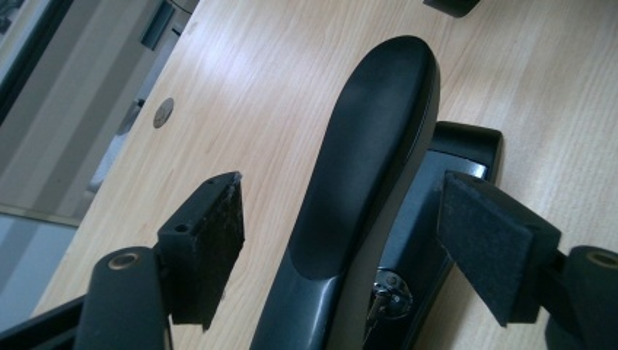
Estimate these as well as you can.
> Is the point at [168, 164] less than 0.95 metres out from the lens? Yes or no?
Yes.
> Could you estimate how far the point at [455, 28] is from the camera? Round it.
Depth: 0.22 metres.
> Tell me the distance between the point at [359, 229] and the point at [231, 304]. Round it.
About 0.19 metres.
